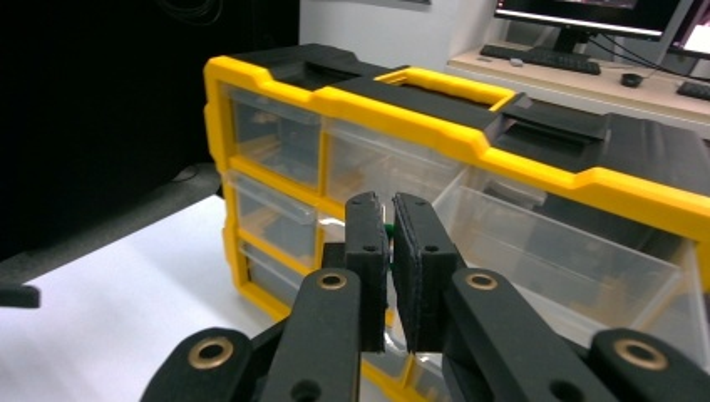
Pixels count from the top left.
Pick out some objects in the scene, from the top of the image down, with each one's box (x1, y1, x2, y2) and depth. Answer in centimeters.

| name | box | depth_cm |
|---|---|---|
| yellow black storage organizer | [204, 45, 710, 400] | 20.9 |
| black keyboard | [481, 45, 601, 75] | 143.3 |
| black computer mouse | [621, 74, 643, 87] | 122.8 |
| black keyboard | [677, 82, 710, 100] | 118.0 |

